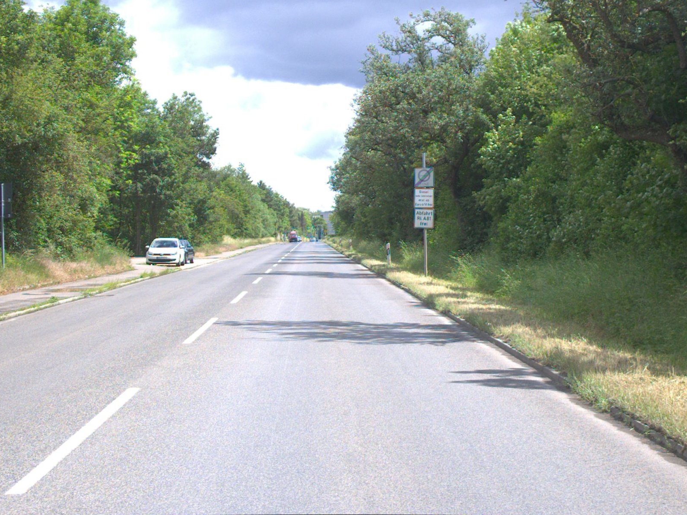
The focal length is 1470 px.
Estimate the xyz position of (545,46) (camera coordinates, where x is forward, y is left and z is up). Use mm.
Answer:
(54481, -7488, 7768)

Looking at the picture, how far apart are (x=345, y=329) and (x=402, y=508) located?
14613 millimetres

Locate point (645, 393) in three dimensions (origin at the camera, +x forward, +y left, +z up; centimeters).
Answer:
(1234, -253, -113)

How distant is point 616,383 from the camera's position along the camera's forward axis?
13228mm

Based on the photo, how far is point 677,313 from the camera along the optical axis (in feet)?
70.3

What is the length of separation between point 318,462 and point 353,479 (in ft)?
2.29

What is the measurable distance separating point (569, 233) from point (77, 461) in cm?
3015

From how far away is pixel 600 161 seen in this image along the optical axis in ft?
123

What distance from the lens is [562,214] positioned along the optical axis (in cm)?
4238

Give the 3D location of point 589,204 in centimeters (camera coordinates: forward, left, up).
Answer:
(4008, -669, 144)

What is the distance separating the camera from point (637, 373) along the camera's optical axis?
46.9ft

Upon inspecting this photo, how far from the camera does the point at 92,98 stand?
196ft

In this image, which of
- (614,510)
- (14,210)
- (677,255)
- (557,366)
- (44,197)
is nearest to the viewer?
(614,510)

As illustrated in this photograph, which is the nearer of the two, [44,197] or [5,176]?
[5,176]

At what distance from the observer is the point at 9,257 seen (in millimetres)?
44810

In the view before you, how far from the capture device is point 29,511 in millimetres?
7961

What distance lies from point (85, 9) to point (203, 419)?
5156cm

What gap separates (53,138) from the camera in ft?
156

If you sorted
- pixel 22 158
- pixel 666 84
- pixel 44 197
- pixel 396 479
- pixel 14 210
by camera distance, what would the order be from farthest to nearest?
pixel 44 197 > pixel 22 158 > pixel 14 210 > pixel 666 84 > pixel 396 479

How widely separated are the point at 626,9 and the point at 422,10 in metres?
34.4

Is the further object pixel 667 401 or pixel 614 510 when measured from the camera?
pixel 667 401

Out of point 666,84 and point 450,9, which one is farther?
point 450,9

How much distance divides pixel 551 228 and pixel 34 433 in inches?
1254
